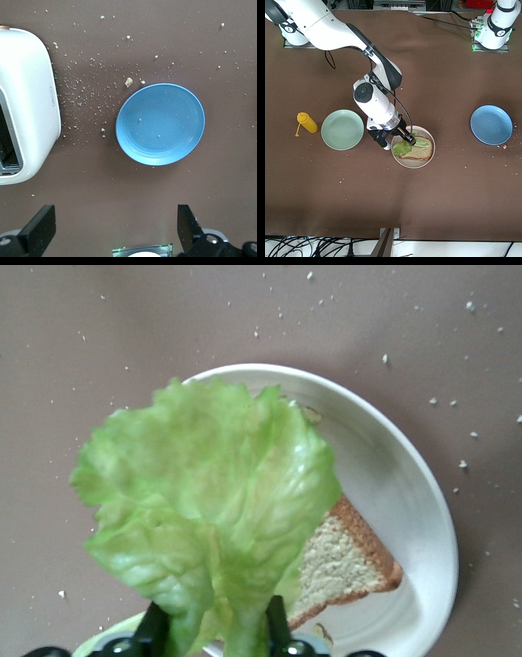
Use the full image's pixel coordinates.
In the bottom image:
closest to cam between the square brown bread slice seen at (344, 564) and the surface at (148, 620)?
a) the surface at (148, 620) b) the square brown bread slice seen at (344, 564)
=> a
What's the as-the-crow-flies distance from the surface at (153, 278) to the square brown bread slice seen at (344, 564)?
a) 40.4 centimetres b) 19.6 centimetres c) 9.5 centimetres
=> b
What's the z-distance of the surface at (446, 466) from the camera?
a) 6.7 centimetres b) 19.0 centimetres c) 31.8 centimetres d) 11.3 centimetres
=> b
What's the depth of the surface at (169, 300) in this frame?
a) 12.6 centimetres b) 22.9 centimetres
=> b
